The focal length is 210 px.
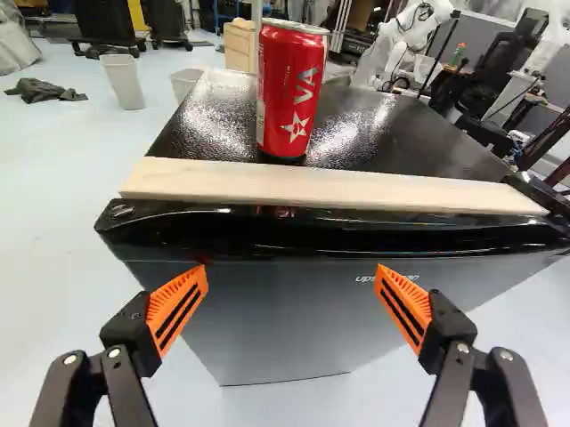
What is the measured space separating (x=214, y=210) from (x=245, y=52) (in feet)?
11.771

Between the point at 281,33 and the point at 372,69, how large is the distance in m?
3.072

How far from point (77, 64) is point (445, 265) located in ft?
13.959

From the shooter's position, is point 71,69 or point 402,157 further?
point 71,69

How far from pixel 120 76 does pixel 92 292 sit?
6.049ft

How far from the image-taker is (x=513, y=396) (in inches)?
3.17

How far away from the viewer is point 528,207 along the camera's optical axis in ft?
0.763

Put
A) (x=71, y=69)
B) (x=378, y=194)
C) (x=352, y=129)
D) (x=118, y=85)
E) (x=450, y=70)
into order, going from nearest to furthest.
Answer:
1. (x=378, y=194)
2. (x=352, y=129)
3. (x=118, y=85)
4. (x=450, y=70)
5. (x=71, y=69)

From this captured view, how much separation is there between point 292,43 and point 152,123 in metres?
2.170

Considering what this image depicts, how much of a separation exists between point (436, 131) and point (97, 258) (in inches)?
50.26

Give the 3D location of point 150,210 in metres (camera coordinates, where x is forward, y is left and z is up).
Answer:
(0.164, 0.110, 0.009)

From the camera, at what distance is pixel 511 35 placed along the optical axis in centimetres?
152.9

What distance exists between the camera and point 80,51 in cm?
284.9

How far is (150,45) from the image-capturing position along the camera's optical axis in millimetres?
3650

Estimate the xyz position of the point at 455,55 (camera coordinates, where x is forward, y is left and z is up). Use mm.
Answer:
(2406, -1869, 1924)

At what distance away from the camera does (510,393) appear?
3.21 inches

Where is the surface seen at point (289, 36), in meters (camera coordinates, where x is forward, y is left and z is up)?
(0.160, 0.003, 0.141)

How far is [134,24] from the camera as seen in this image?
3.479 meters

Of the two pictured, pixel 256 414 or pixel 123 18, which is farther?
pixel 123 18

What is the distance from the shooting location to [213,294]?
21.4 cm

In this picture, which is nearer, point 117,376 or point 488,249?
point 117,376

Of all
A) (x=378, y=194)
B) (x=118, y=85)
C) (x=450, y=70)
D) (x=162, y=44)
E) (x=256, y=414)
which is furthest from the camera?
(x=162, y=44)

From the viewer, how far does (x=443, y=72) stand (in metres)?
2.127
